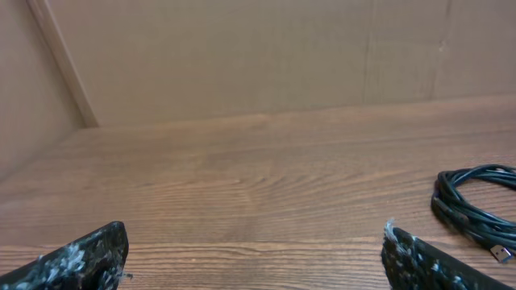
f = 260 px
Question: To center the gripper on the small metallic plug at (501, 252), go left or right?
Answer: right

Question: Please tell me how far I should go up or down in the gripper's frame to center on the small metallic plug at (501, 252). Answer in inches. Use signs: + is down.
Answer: 5.0

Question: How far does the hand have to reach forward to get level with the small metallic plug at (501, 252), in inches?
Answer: 4.1

